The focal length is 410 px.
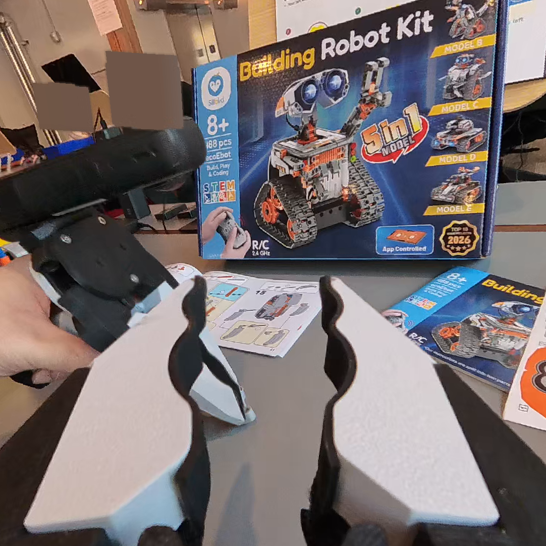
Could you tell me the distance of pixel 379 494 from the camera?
0.063 m

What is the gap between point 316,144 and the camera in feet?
1.402

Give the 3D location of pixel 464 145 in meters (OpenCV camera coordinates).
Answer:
(0.163, -0.105, 0.361)

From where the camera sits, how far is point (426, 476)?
0.066 m

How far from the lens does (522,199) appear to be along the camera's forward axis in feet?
1.712

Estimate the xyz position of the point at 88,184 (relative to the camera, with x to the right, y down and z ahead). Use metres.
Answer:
(-0.087, -0.040, 0.196)

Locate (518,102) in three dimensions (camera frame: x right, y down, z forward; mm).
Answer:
(235, -159, 409)

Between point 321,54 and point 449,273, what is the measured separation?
0.245 m

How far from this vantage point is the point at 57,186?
0.197m

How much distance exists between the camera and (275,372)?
311 mm

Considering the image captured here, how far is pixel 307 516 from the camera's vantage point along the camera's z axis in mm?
197

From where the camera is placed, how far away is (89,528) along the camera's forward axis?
0.190 ft

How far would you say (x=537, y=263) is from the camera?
0.375 meters
